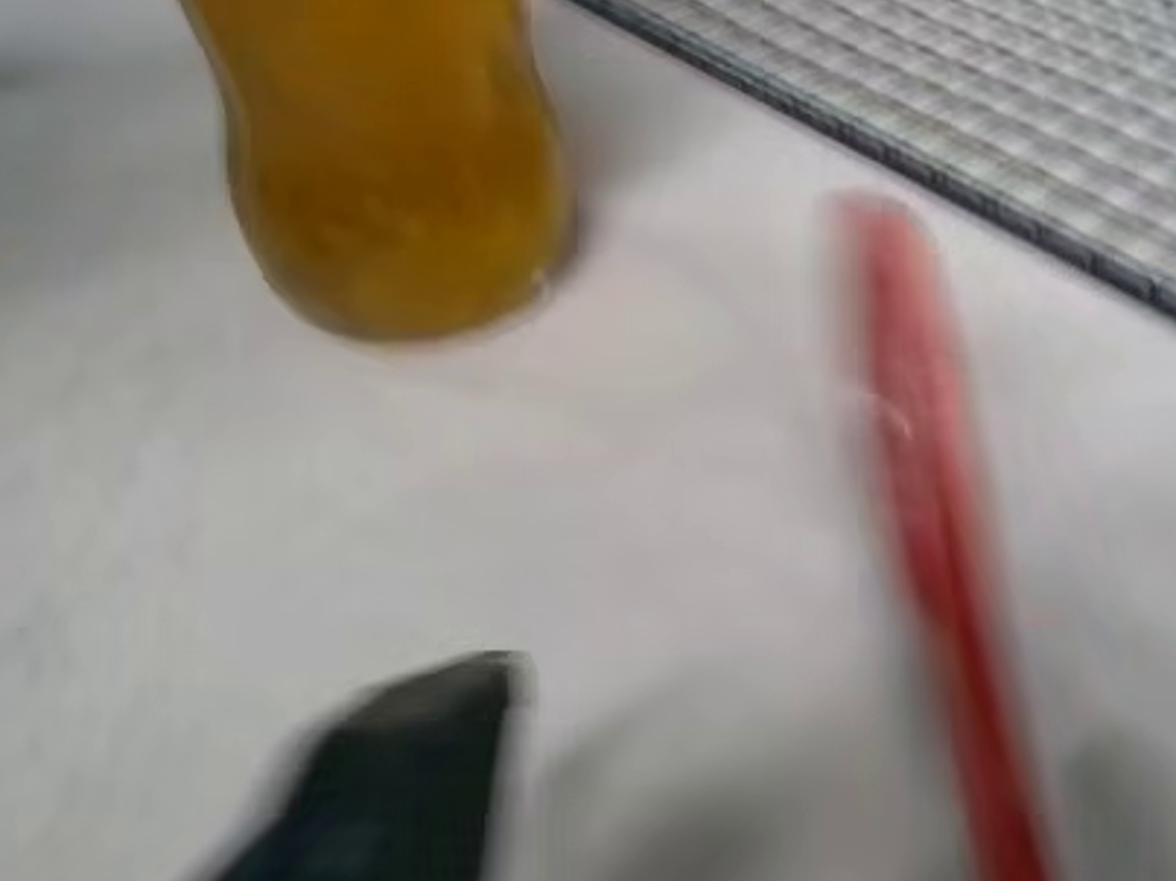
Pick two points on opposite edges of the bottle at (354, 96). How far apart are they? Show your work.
Actual size ≈ 4.7 cm
Endpoints: (227, 118), (532, 66)
Apparent size = √((532 - 227)² + (118 - 66)²) = 309 px
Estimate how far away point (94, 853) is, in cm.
13.5
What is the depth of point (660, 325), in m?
0.196
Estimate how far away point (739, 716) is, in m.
0.147
